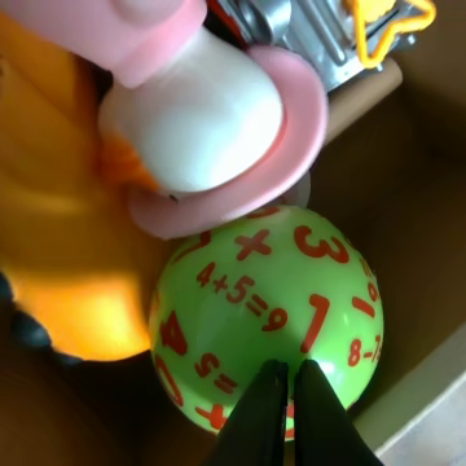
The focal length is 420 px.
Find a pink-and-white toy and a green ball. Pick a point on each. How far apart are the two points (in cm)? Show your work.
Pink-and-white toy: pixel (211, 118), depth: about 10.3 cm
Green ball: pixel (267, 295), depth: about 9.9 cm
Gap in the image plane: about 4.5 cm
Depth gap = 10.3 - 9.9 = 0.4 cm
Straight-line distance = sqrt(gap in the image plane^2 + depth gap^2) = sqrt(4.5^2 + 0.4^2) = 4.5 cm
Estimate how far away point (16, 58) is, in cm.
10.1
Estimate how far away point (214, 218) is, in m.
0.109
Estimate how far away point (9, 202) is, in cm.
10.7
